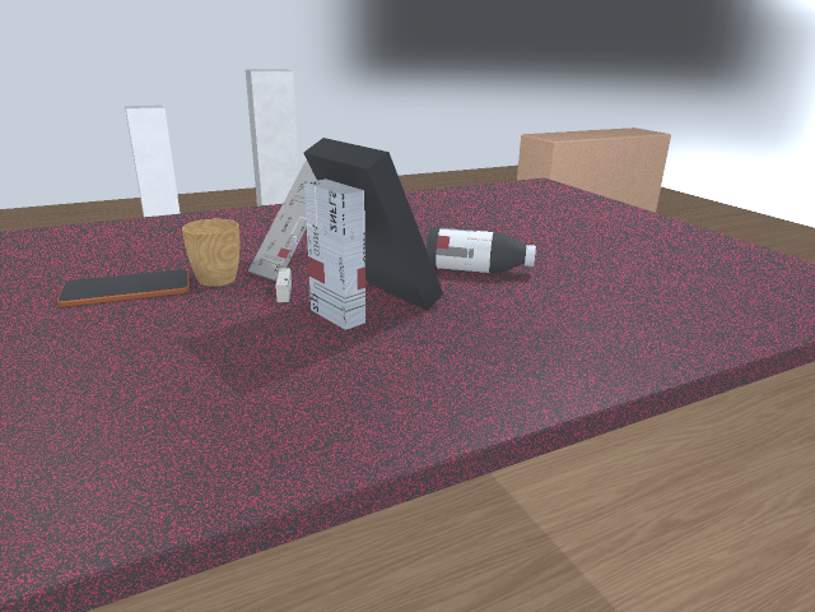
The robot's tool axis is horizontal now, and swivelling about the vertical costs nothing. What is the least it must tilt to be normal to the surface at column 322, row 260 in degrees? 0
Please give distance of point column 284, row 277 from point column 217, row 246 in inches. 3.8
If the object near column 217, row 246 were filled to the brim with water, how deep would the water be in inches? 2.8
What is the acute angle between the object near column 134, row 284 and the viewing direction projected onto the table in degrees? 69
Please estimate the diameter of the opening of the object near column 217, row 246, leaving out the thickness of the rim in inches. 2.7
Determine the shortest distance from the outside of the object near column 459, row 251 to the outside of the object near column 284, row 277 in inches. 7.6
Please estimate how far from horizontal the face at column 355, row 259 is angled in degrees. 90
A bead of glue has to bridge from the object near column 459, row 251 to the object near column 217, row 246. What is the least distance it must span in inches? 10.3
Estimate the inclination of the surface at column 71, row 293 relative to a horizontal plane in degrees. 1
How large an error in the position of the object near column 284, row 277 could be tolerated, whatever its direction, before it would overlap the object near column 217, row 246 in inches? 2.4
